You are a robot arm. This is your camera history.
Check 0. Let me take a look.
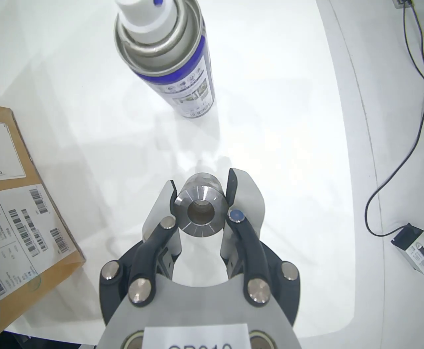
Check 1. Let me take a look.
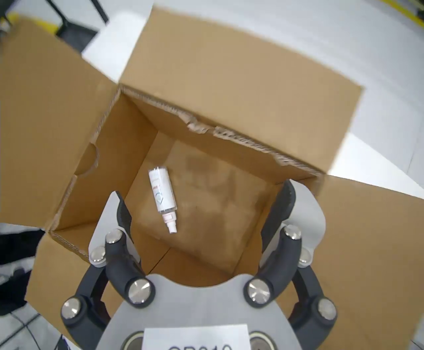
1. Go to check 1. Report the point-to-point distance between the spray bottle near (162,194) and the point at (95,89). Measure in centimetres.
19.9
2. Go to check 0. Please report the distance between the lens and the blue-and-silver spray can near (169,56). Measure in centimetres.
7.3
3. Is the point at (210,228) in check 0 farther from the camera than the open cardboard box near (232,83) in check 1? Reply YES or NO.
NO
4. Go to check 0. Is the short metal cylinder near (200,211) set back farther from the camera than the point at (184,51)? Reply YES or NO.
YES
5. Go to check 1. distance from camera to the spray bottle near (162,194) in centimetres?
31.5
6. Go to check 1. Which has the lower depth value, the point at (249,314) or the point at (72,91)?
point at (249,314)
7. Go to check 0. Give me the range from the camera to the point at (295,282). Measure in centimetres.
6.4
